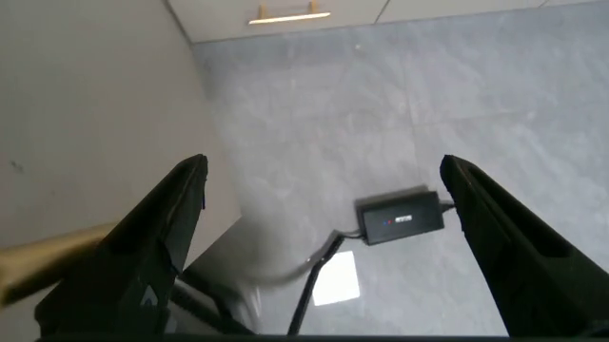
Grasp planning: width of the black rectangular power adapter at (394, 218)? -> Best guess: 10 cm.
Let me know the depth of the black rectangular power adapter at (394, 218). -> I'd estimate 75 cm.
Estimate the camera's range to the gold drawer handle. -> Roughly 62 cm from the viewpoint.
